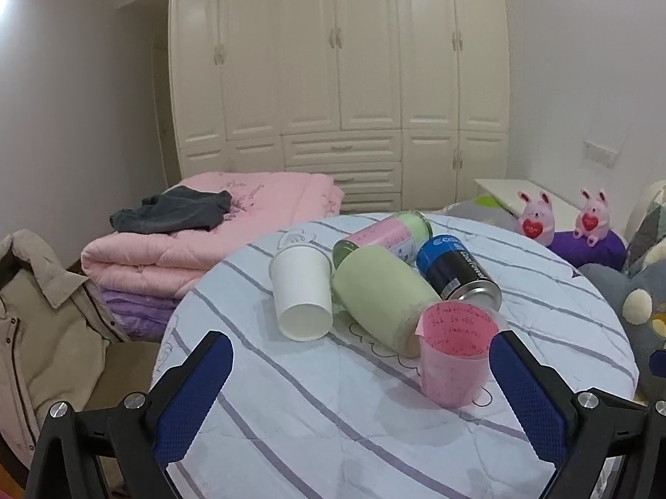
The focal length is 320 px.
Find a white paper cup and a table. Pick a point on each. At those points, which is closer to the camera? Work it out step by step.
White paper cup: at (301, 296), depth ~ 27.8 cm
Table: at (315, 444), depth ~ 18.7 cm
Depths: 18.7 < 27.8
Answer: table
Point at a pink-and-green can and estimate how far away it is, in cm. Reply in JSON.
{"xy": [389, 234], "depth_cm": 37.4}
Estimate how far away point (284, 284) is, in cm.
29.5
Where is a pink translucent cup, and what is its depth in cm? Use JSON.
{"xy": [451, 362], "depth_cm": 18.7}
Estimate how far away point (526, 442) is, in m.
0.170
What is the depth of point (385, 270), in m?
0.286
